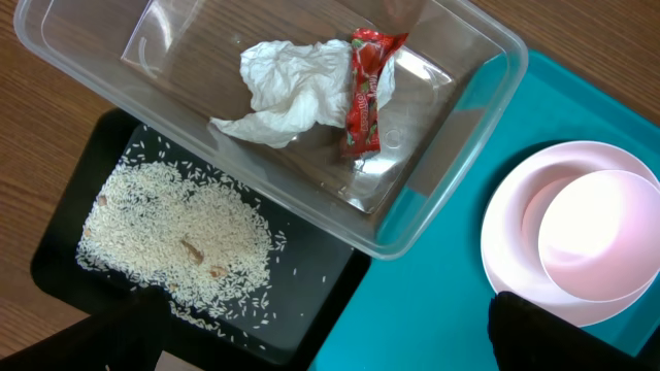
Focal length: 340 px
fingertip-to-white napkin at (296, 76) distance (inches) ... 8.9
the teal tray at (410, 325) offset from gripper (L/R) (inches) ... 3.3 right
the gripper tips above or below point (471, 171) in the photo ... below
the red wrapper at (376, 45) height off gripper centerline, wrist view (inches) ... 2.1 up
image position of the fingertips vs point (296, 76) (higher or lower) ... lower
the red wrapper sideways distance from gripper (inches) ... 1.6 right
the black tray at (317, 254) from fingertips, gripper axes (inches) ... 0.6 left, then 5.5 down, then 8.1 forward
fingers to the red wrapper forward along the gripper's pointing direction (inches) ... 10.0
